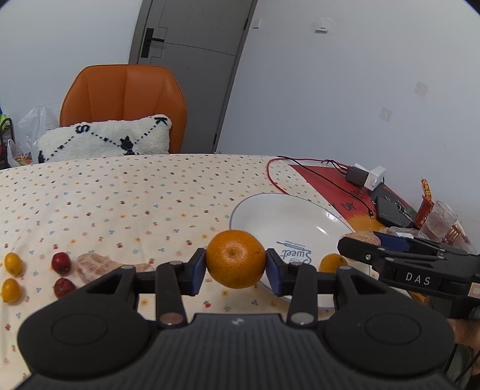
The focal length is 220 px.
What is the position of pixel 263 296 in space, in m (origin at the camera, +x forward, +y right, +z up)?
(0.236, 0.030, -0.110)

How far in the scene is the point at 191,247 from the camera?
270 mm

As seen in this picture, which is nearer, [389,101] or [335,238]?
[335,238]

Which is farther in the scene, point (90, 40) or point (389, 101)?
point (90, 40)

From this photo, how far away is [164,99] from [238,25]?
4.219 feet

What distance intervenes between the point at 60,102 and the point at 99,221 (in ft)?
5.391

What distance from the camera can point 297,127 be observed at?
1.184 metres

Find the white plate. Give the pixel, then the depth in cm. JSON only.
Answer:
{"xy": [269, 210], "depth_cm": 34.2}

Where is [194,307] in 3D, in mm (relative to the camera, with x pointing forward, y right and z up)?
(205, -42, -108)

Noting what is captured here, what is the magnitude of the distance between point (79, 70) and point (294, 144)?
1.595m

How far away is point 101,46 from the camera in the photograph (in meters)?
1.078

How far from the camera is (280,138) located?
4.339 feet

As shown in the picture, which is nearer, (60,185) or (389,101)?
(60,185)

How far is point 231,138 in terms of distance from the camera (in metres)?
1.828

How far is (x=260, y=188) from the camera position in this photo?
439 mm

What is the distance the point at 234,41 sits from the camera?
1.499 meters

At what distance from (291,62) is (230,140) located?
2.845 feet

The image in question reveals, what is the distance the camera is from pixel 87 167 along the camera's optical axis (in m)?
0.348

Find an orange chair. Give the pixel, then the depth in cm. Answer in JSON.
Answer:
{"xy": [125, 101], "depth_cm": 70.4}
